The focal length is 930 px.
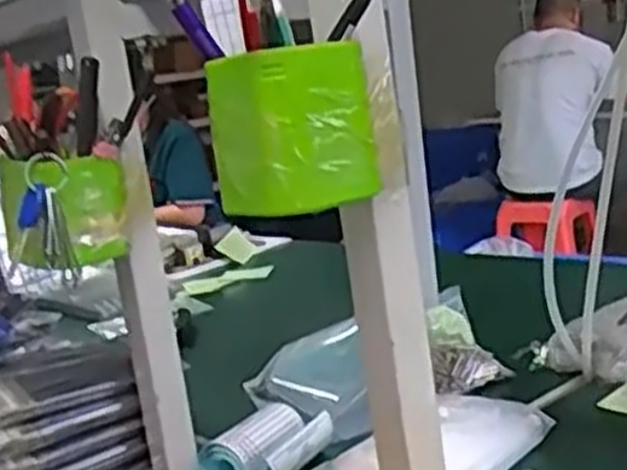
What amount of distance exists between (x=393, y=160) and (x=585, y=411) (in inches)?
18.17

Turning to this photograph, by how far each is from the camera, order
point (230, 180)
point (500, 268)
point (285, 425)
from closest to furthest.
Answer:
point (230, 180)
point (285, 425)
point (500, 268)

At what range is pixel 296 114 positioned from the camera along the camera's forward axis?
0.47m

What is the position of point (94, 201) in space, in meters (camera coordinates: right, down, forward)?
(-0.165, -0.026, 0.708)

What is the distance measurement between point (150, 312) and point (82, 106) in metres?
0.18

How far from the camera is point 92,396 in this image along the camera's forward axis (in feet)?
2.62

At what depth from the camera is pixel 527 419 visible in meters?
0.81

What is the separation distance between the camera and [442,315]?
3.351 feet

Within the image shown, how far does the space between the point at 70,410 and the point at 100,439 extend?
0.136 ft

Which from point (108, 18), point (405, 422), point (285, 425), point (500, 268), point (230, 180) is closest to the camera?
point (230, 180)

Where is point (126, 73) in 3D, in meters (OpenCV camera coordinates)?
(-0.154, -0.134, 0.774)

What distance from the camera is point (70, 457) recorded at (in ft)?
2.58

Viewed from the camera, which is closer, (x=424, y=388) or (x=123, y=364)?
(x=424, y=388)

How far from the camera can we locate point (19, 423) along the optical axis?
749 millimetres

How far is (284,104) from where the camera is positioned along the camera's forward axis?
46.5cm

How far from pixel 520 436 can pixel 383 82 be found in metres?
0.39

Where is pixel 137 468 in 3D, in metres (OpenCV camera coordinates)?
(-0.156, 0.207, 0.829)

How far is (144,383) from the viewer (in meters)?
0.83

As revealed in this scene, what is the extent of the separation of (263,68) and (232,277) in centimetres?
138.4

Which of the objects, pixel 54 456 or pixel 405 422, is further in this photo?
pixel 54 456

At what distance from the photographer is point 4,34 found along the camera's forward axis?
1092mm

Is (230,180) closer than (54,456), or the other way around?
(230,180)
